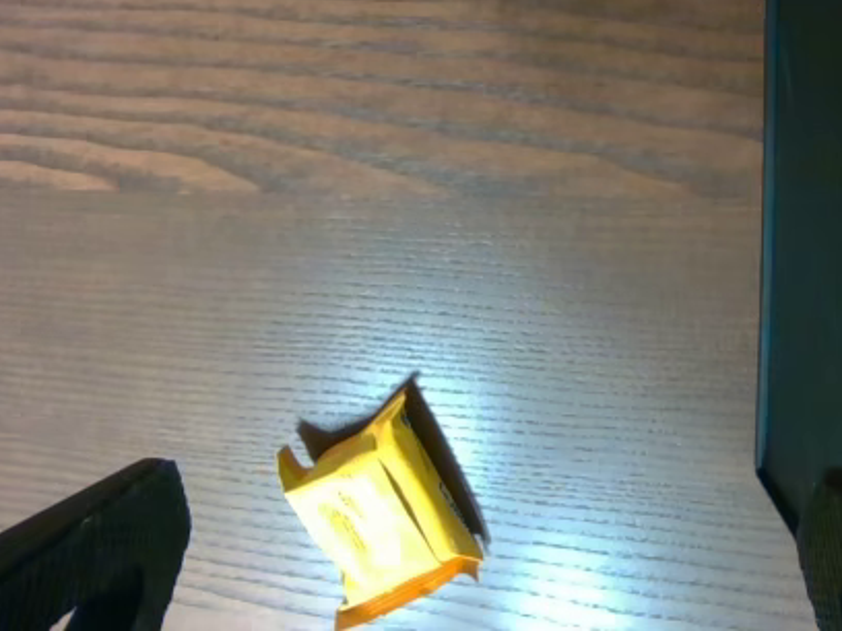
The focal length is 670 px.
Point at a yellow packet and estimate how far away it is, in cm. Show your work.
Position in the image: (370, 500)
Endpoints: (311, 535), (441, 483)
Span in the image = √((441 - 311)² + (535 - 483)²) = 140 px
Physical span ≈ 5.1 cm
Distance = focal length × physical span / span in the image = 670 × 5.1 / 140 = 24.4 cm
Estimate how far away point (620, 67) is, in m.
0.236
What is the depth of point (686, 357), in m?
0.249
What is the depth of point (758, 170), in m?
0.236
